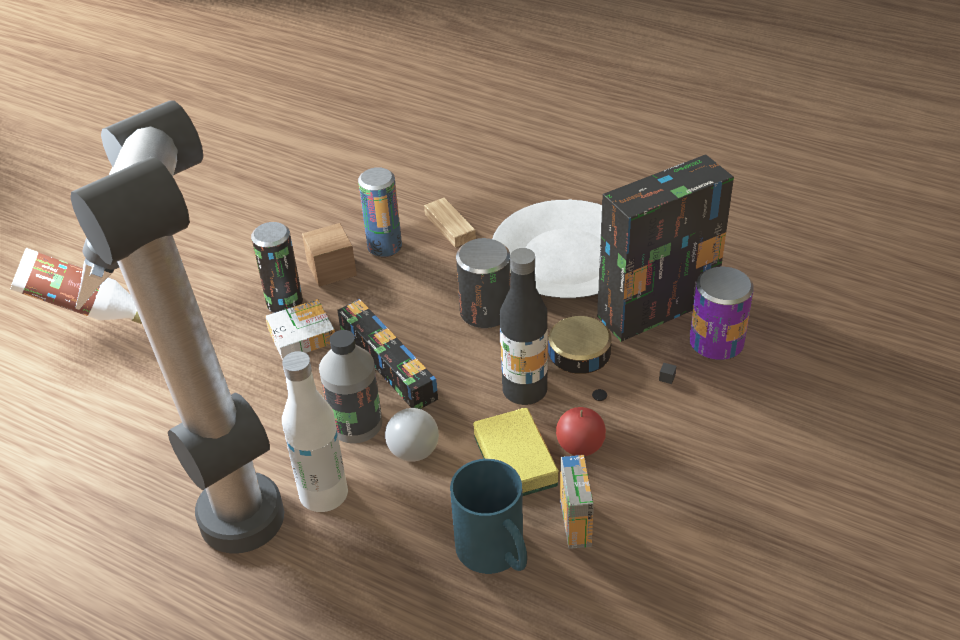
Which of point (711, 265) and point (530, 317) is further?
point (711, 265)

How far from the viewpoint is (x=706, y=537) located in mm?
1355

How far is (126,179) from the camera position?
1.102 metres

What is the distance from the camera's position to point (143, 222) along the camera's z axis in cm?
110.1

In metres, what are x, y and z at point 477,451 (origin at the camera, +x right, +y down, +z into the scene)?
(-0.003, 0.167, 1.463)

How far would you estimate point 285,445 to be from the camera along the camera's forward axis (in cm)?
148.2

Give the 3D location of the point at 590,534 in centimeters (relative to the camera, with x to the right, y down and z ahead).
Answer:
(12.8, 24.8, 133.4)

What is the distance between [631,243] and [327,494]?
495 mm

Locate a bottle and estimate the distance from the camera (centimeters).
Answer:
[66,288], 147.4 centimeters

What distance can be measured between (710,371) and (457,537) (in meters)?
0.445

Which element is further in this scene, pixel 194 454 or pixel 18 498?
pixel 18 498

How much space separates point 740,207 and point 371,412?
70.6 cm

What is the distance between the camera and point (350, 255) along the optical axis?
168.8 cm

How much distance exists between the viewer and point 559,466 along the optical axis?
4.726 feet

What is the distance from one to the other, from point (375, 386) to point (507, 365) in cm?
17.1

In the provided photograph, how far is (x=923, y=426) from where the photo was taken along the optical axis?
4.807ft

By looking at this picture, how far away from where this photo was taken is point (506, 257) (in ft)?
5.140

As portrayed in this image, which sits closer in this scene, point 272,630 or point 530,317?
point 272,630
